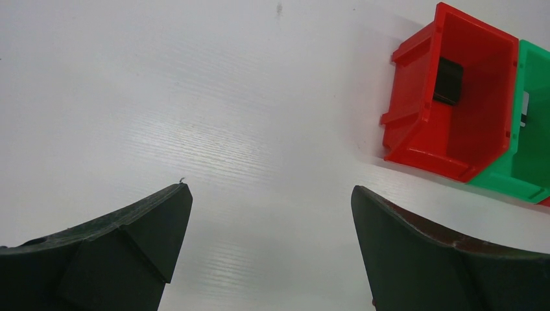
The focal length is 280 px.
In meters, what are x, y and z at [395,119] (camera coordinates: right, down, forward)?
(0.137, -0.046, 0.330)

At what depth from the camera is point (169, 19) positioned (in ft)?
1.003

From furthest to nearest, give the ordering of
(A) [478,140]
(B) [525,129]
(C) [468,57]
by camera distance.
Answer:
(B) [525,129], (C) [468,57], (A) [478,140]

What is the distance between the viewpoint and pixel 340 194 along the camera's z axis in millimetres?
339

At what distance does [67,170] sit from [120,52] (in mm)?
130

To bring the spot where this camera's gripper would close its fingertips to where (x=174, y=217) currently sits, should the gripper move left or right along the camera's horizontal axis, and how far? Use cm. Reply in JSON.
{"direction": "left", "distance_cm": 4.3}

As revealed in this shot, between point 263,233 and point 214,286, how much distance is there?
0.074 metres

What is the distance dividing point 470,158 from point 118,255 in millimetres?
388

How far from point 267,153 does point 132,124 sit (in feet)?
0.472

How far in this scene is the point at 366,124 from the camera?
358 mm

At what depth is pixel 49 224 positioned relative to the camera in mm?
260

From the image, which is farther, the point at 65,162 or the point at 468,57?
the point at 468,57

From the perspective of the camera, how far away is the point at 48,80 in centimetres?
27.0

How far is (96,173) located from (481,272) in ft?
1.018

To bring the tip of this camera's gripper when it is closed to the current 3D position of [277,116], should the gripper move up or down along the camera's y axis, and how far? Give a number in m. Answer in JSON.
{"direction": "up", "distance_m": 0.066}

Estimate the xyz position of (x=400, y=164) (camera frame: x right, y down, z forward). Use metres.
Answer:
(0.158, 0.008, 0.365)

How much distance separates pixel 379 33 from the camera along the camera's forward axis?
14.80 inches

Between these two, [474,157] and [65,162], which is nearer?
[65,162]

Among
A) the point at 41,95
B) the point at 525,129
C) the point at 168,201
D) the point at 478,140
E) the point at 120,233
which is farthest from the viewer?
the point at 525,129

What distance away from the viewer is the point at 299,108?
33.6cm

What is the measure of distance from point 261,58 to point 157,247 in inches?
10.55

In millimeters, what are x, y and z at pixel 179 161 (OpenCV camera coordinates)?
(-104, 2, 295)

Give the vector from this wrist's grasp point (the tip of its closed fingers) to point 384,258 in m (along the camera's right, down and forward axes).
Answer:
(0.043, 0.020, -0.047)

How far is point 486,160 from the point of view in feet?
1.067

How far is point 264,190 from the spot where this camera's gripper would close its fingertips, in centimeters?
16.7

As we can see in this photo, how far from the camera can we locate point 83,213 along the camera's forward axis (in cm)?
26.8

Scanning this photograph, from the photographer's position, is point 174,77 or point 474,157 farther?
point 474,157
